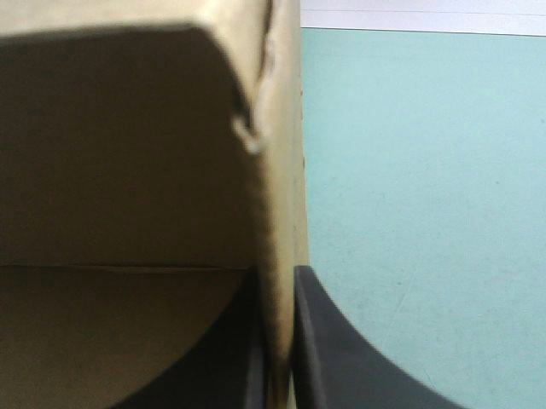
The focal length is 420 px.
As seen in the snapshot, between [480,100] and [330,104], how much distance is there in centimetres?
13.8

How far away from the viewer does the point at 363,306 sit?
10.22 inches

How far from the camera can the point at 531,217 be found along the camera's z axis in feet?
0.995

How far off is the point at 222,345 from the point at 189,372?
10 mm

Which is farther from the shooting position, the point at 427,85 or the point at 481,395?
the point at 427,85

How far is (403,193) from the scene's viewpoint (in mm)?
318

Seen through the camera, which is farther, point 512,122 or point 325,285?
point 512,122

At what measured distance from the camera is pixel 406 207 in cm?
30.9

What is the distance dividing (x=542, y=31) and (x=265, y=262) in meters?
0.513

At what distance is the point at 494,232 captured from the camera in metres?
0.295

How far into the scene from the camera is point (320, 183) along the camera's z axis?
1.069 feet

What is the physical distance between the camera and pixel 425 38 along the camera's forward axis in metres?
0.462

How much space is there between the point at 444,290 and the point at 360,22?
33.2 centimetres

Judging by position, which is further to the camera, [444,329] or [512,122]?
[512,122]

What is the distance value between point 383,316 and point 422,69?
10.68 inches

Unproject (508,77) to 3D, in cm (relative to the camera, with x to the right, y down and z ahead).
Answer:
(23.0, -10.5, 41.4)

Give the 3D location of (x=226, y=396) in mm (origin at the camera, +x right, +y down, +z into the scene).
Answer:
(-7, 31, 62)

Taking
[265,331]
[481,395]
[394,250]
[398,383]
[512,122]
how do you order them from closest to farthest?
[398,383]
[265,331]
[481,395]
[394,250]
[512,122]

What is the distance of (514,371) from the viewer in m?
0.234

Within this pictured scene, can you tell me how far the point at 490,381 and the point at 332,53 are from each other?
33.1 cm

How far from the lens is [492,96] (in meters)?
0.394

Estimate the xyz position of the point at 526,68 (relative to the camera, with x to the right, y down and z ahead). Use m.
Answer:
(0.253, -0.116, 0.423)

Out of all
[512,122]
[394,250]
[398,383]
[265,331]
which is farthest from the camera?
[512,122]
